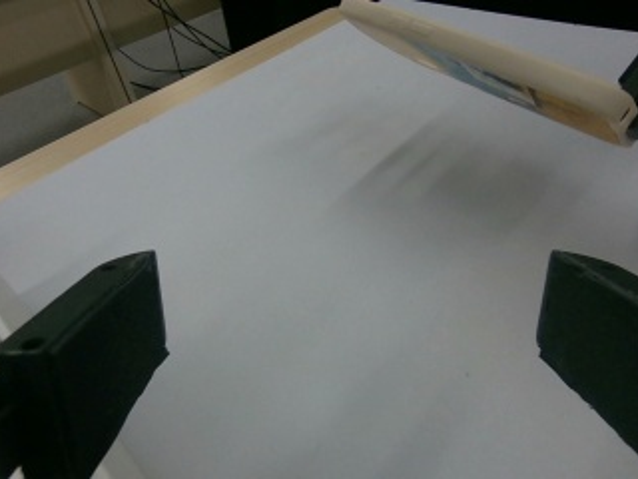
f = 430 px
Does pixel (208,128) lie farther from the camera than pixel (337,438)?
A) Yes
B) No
A
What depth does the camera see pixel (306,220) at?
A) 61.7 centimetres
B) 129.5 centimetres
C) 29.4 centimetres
C
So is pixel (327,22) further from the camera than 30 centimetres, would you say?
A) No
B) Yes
B
